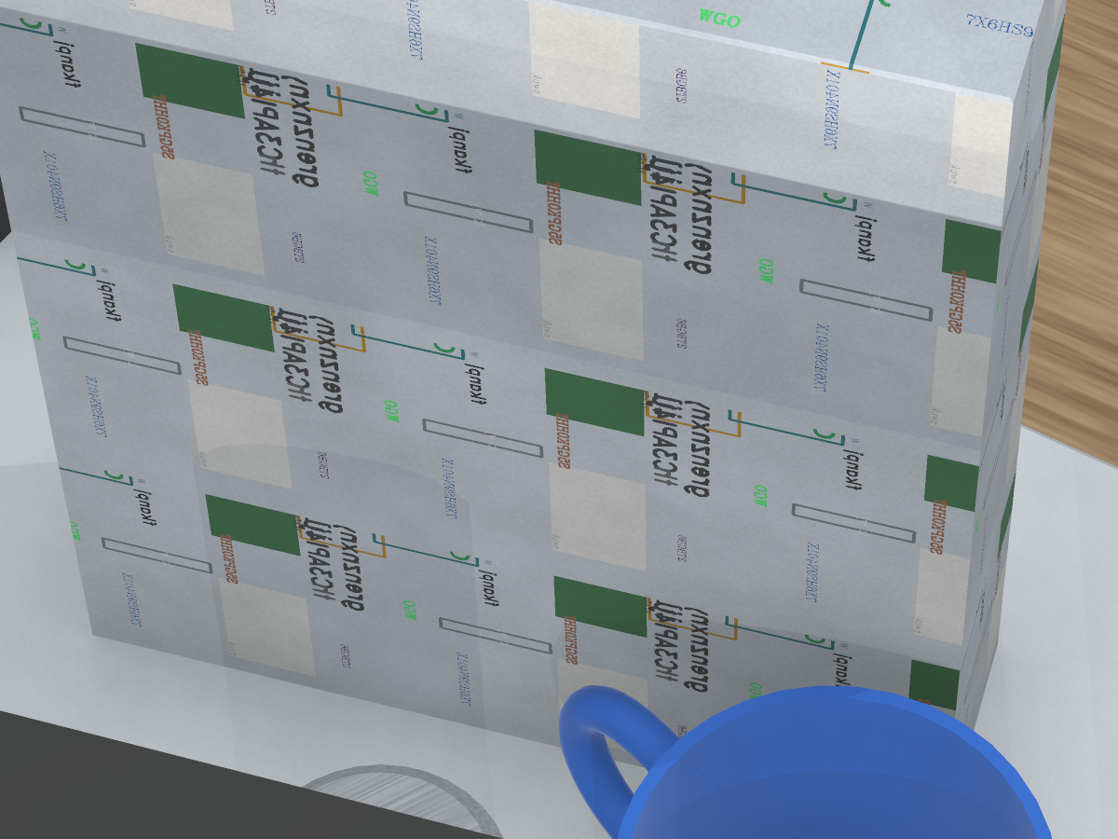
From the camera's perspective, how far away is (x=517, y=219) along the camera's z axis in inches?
36.00

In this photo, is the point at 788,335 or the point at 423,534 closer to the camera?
the point at 788,335

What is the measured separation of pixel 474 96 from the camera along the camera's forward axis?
885 millimetres

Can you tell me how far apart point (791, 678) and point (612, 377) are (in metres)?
0.108

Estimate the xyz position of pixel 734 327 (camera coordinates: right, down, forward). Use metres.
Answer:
(0.034, -0.018, 0.924)

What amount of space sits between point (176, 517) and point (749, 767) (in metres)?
0.140

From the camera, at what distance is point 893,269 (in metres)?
0.893

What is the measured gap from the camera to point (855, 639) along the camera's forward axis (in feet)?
3.302

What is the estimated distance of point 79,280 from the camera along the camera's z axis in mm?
977

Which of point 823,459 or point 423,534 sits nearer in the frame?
point 823,459

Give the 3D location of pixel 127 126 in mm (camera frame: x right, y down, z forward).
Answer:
(-84, -57, 926)

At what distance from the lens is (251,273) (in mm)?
957

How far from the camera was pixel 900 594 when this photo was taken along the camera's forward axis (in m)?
0.987

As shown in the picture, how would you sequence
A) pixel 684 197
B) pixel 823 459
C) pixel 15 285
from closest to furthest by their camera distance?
pixel 684 197 < pixel 823 459 < pixel 15 285

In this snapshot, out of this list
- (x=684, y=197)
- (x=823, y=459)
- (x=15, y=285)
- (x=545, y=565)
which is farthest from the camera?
(x=15, y=285)

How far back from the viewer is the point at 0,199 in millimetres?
1150

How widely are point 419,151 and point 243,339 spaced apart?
9.0 centimetres

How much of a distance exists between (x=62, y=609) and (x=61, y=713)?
2.8 cm

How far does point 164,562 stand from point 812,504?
171 mm

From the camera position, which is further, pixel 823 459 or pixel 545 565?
pixel 545 565

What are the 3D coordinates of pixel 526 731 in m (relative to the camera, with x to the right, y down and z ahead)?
(-0.007, 0.071, 1.081)

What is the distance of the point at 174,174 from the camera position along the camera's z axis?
3.068ft

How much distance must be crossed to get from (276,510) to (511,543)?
2.15 inches
